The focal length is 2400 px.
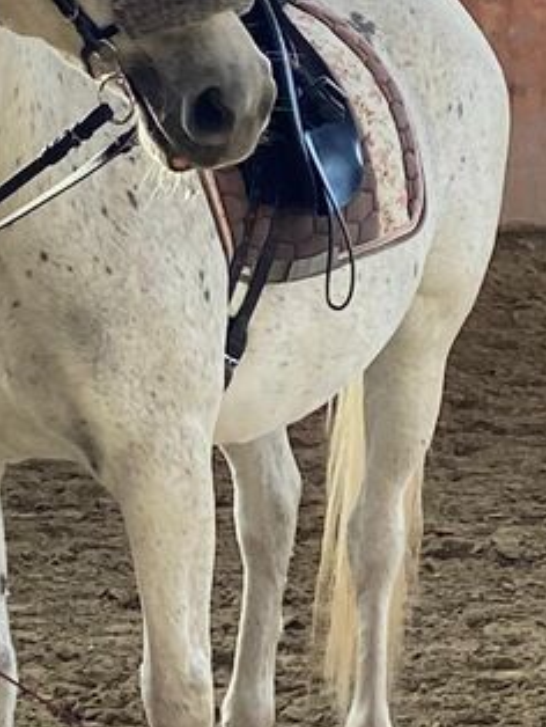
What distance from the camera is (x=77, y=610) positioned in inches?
231

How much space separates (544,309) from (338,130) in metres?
5.85

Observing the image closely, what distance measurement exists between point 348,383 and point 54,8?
1.46m

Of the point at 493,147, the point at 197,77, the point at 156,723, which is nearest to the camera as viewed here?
the point at 197,77

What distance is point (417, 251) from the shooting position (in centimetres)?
445

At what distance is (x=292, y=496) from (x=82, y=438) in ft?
4.62

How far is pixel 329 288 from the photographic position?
399 cm

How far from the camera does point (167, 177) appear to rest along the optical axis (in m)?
3.44

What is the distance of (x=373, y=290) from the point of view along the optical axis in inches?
166

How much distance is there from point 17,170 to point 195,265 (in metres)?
0.31

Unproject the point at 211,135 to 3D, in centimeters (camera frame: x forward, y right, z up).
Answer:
(292, -7, 28)

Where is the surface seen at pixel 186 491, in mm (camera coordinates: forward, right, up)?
(3545, -128, -189)

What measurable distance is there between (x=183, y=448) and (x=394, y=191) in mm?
954

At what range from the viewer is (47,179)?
344cm

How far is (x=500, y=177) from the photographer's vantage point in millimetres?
4997

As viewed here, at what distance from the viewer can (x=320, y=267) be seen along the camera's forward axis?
397 cm

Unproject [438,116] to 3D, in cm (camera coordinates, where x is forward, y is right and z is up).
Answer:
(466, 32, 48)

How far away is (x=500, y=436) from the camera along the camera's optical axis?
25.8 feet

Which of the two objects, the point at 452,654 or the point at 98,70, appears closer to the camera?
the point at 98,70

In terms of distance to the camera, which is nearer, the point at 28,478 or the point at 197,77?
the point at 197,77

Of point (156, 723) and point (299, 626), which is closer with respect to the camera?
point (156, 723)

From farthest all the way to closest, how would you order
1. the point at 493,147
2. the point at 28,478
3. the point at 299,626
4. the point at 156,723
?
the point at 28,478 > the point at 299,626 > the point at 493,147 > the point at 156,723

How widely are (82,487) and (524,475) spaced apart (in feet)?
4.37
